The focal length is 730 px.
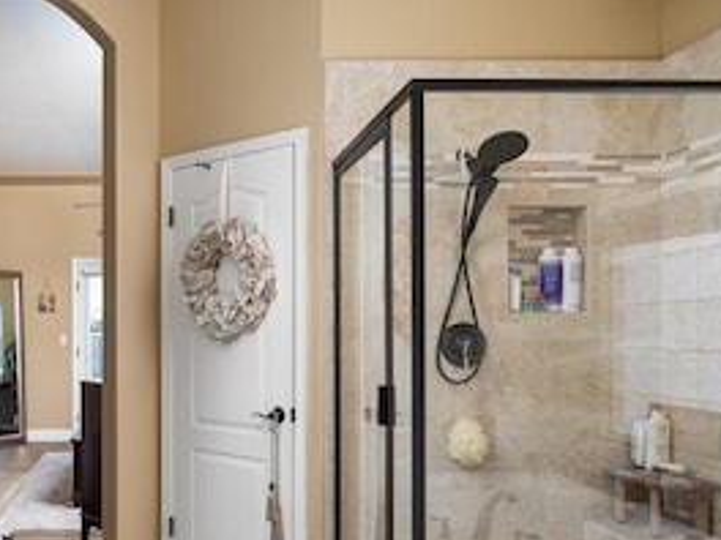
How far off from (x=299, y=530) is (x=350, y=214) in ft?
4.27

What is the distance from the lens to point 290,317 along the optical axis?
3115mm

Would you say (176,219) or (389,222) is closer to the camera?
(389,222)

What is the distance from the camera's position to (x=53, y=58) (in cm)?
443

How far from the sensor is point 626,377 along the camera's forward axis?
2871 mm

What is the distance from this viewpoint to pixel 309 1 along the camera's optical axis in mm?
3202

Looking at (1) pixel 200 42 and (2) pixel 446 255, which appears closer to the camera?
(2) pixel 446 255

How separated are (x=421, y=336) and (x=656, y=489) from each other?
1.12m

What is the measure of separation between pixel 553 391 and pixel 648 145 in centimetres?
87

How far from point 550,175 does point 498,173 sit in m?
0.20

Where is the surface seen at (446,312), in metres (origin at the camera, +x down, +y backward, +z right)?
(0.15, -2.53, 0.25)

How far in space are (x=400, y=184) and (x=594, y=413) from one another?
1127 millimetres

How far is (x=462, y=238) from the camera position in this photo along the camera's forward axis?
2.69 meters

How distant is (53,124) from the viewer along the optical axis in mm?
5707

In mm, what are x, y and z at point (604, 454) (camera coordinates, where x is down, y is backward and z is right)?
(663, -2810, 814)

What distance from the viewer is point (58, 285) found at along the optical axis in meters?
7.57

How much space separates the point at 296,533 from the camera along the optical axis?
2973 millimetres

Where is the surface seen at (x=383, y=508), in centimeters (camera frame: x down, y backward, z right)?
(78, -242, 6)

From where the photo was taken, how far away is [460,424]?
2497 millimetres

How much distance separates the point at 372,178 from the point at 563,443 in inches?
45.5
